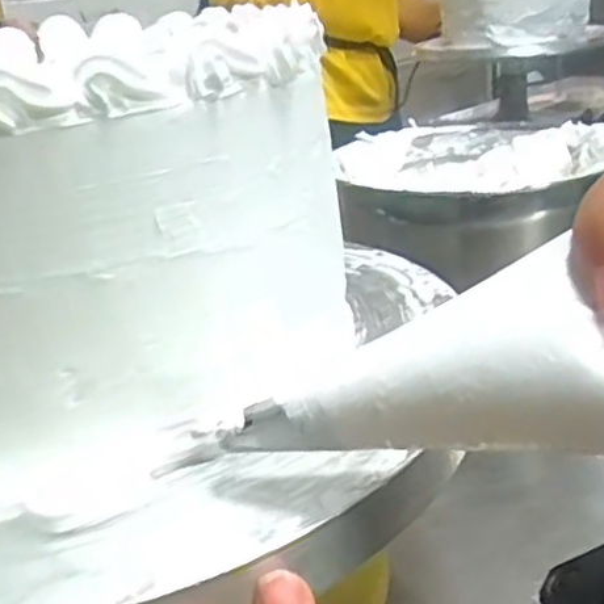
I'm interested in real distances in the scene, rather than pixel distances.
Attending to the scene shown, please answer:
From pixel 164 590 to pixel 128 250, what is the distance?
8.6 centimetres

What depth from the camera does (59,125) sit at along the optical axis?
0.194 m

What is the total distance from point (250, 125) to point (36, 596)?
0.440 ft

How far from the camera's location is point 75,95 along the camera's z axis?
0.194 m

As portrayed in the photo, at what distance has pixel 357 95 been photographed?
51.50 inches

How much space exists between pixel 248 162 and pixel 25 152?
6.0cm

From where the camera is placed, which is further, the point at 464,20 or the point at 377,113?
the point at 377,113

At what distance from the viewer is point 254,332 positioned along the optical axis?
0.230 meters

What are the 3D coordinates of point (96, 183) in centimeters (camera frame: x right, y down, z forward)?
(-5.1, -3.0, 20.0)

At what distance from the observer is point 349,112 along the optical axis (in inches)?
51.25

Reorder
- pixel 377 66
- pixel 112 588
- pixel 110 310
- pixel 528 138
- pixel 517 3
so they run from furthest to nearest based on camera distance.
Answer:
pixel 377 66
pixel 517 3
pixel 528 138
pixel 110 310
pixel 112 588

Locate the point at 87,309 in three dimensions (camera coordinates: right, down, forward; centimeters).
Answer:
(-5.6, 0.2, 20.9)

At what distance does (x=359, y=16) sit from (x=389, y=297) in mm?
1020

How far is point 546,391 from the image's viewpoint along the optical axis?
0.161 m

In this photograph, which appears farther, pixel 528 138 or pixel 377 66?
pixel 377 66

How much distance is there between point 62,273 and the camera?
0.204 meters

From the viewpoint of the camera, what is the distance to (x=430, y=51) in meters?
1.095

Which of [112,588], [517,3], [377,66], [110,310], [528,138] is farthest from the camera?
[377,66]

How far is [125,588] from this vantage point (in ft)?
0.623

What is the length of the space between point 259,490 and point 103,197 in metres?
0.090

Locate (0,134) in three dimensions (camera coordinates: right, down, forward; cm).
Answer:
(-7.1, -4.0, 19.2)

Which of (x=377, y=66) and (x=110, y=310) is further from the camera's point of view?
(x=377, y=66)
